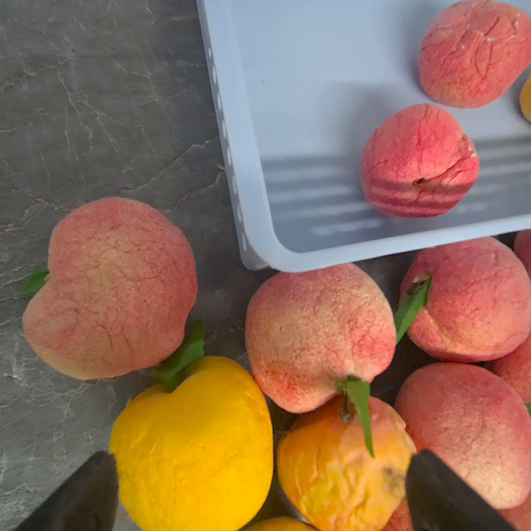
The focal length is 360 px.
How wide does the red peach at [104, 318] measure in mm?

57

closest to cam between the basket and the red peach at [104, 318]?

red peach

